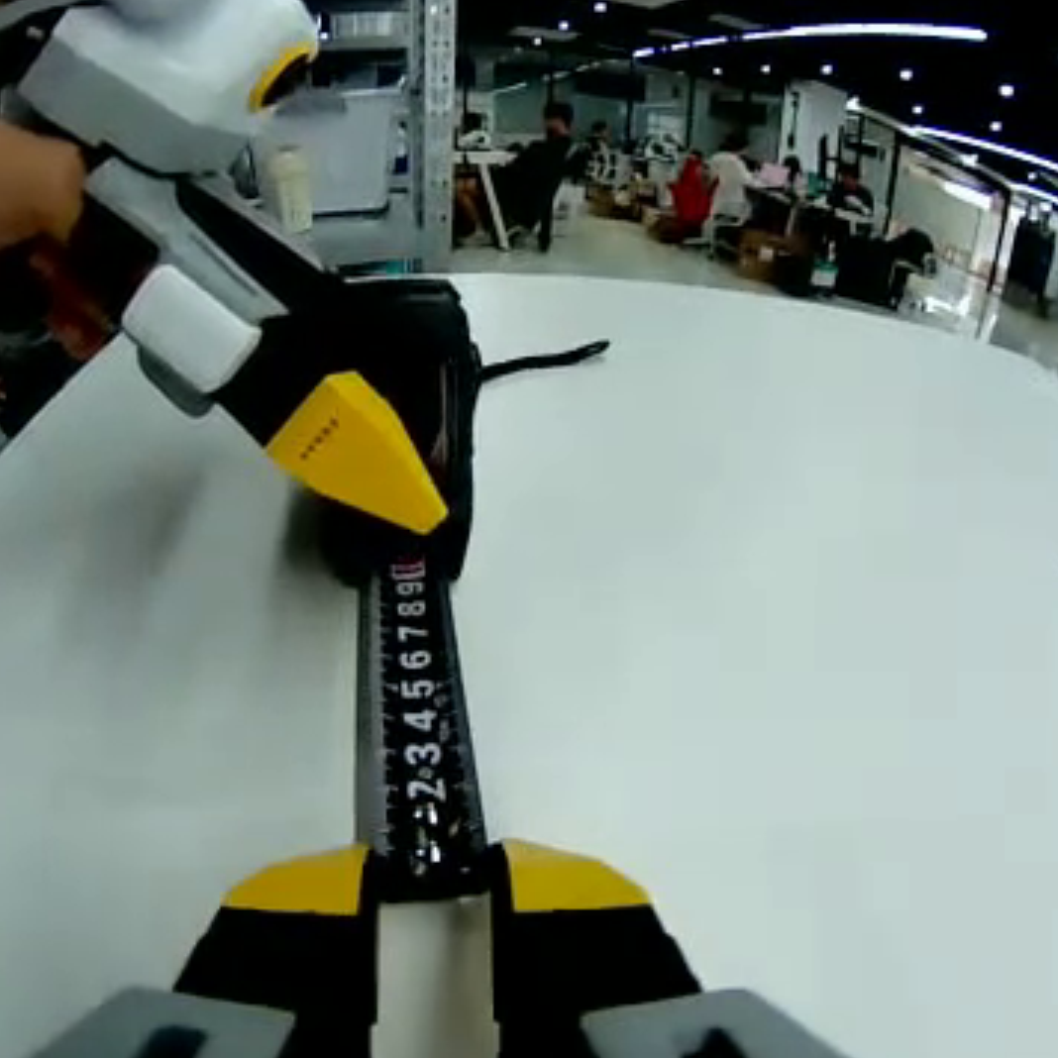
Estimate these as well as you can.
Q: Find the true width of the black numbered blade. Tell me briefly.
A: The width of the black numbered blade is 2.5 cm.
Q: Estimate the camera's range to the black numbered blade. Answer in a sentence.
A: The image puts the black numbered blade at a depth of 12.6 cm.
